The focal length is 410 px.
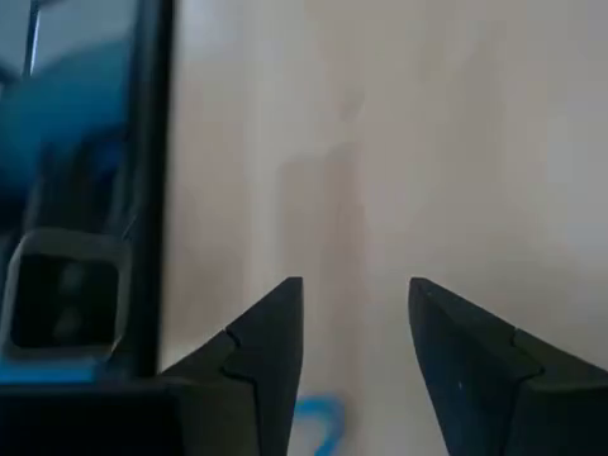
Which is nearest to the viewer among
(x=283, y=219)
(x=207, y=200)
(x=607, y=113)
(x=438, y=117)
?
(x=607, y=113)

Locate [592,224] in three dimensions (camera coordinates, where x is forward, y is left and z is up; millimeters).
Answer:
(111, -81, 1)

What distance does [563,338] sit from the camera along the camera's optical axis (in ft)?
0.361

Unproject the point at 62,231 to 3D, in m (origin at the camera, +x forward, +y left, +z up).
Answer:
(0.161, 0.092, -0.001)

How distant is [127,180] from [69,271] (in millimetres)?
59

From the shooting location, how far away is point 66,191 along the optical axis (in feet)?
0.555

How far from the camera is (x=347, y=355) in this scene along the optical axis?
0.454 feet

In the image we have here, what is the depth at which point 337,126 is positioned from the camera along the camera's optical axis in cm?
15.5

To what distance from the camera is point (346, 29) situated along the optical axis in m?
0.159

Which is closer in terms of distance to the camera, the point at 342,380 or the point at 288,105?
the point at 342,380

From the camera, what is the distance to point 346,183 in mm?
149

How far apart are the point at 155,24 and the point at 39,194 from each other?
0.106 m

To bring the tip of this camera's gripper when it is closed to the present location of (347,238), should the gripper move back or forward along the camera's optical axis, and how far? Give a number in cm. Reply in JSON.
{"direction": "forward", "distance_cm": 3.7}

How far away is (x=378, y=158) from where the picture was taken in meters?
0.145

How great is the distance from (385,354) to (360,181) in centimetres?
5.9

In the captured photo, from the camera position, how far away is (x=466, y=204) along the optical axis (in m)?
0.128

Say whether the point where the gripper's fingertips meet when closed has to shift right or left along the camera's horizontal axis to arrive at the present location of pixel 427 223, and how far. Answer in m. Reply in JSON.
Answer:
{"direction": "right", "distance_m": 0.025}

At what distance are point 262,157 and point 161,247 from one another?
0.208 feet

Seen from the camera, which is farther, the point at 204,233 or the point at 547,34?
the point at 204,233

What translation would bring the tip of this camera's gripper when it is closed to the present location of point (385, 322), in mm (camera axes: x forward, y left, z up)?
(25, -11, -13)

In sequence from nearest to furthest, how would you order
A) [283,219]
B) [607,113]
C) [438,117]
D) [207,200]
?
1. [607,113]
2. [438,117]
3. [283,219]
4. [207,200]

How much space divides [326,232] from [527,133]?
73mm

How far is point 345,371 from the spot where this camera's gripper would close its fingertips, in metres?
0.042

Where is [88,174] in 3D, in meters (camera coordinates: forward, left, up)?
(0.179, 0.092, 0.023)

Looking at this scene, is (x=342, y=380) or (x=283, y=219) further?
(x=283, y=219)

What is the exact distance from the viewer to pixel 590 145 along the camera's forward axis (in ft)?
0.375

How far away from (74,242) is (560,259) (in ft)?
0.546
